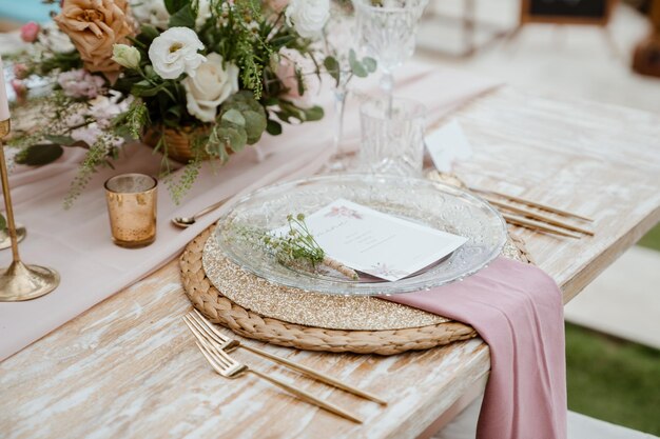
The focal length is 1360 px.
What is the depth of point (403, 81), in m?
1.86
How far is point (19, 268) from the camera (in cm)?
130.3
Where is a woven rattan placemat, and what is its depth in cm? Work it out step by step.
Location: (309, 334)
Opposite edges: (186, 293), (470, 337)
Size in the image = √((470 − 186)² + (337 − 293)²) = 287 px
Physical size ≈ 25.7 cm
Depth = focal length × physical size ÷ size in the image = 1360 × 25.7 ÷ 287 = 121.8 cm
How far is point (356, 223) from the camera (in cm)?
135.8
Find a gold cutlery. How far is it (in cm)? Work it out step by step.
Location: (295, 366)
Opposite edges: (186, 316), (386, 404)
Size in the image = √((386 − 186)² + (404 − 316)²) = 219 px
Physical size ≈ 19.7 cm
Depth = focal length × physical size ÷ size in the image = 1360 × 19.7 ÷ 219 = 122.3 cm
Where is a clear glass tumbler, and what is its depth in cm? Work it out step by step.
Location: (392, 136)
Opposite edges: (392, 99), (393, 174)
Size in the image = √((393 − 392)² + (174 − 99)²) = 75 px
Physical size ≈ 8.4 cm
Depth = focal length × physical size ÷ size in the image = 1360 × 8.4 ÷ 75 = 152.3 cm
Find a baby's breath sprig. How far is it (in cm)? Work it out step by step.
Location: (297, 246)
Opposite edges: (244, 230), (358, 277)
Size in the image = √((358 − 244)² + (277 − 230)²) = 123 px
Physical size ≈ 11.8 cm
Depth = focal length × physical size ÷ size in the image = 1360 × 11.8 ÷ 123 = 130.5 cm
